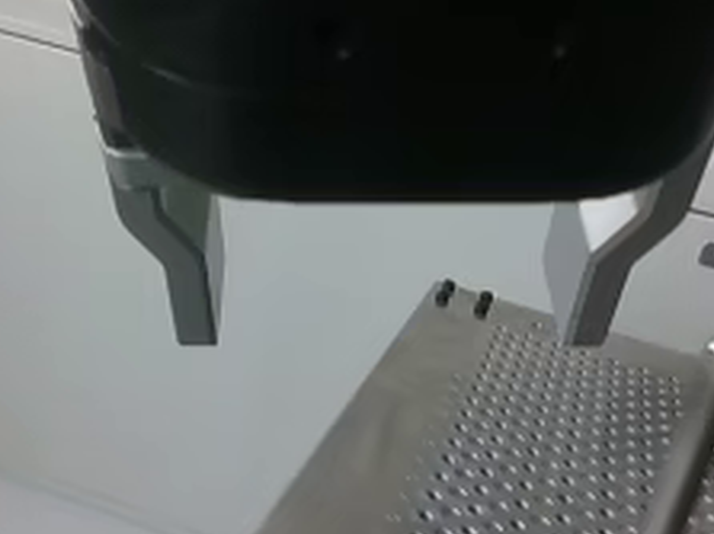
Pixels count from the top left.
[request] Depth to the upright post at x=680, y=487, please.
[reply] 268 millimeters
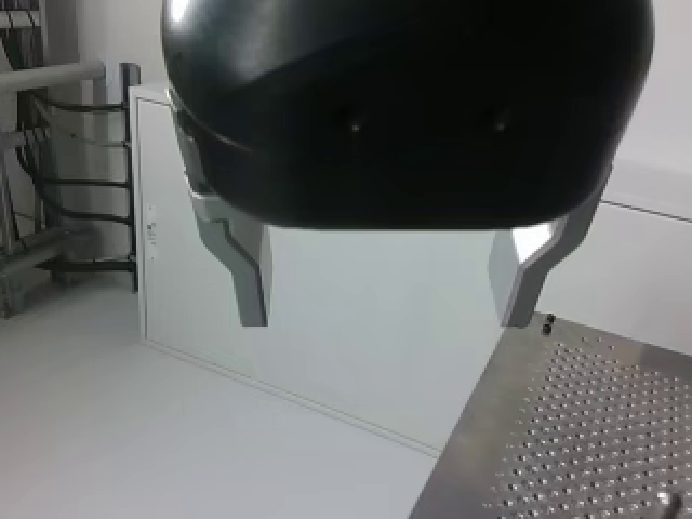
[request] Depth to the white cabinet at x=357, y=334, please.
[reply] 1513 millimeters
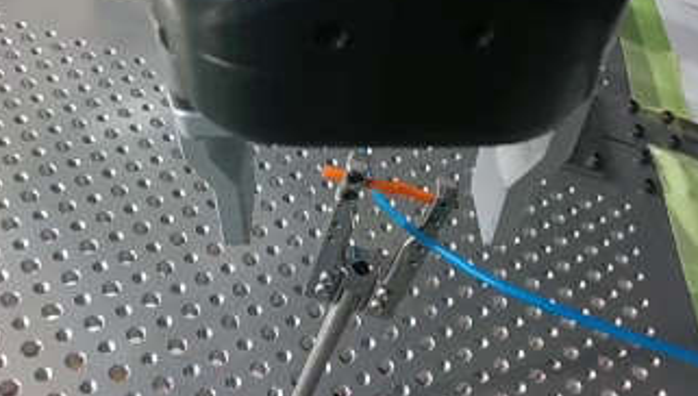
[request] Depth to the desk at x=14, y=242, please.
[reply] 322 millimeters
